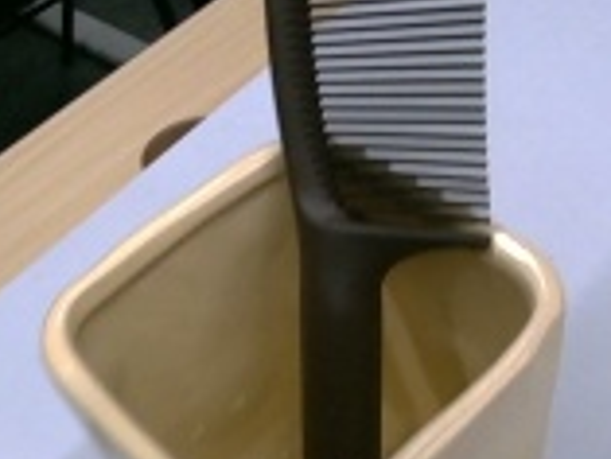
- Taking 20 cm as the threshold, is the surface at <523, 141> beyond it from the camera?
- Yes.
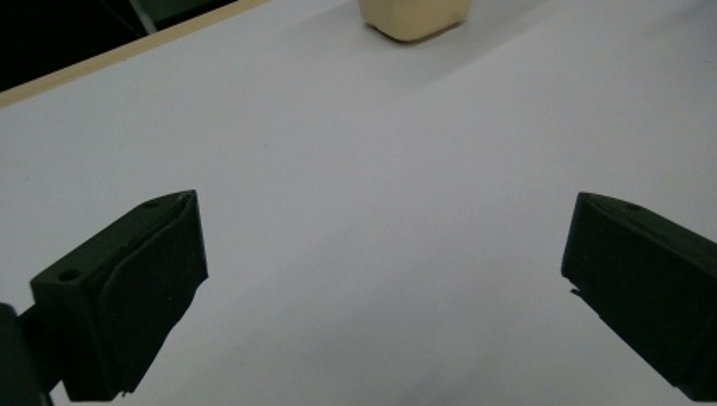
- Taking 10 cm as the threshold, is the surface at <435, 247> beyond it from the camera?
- Yes.
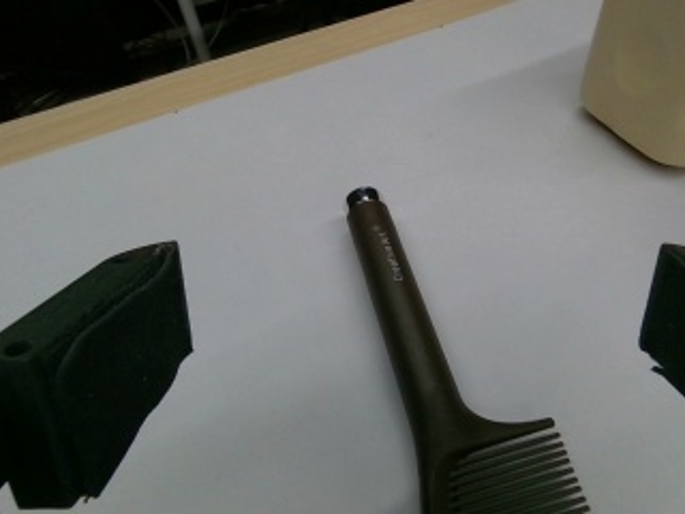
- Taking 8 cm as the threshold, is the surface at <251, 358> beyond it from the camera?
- Yes.
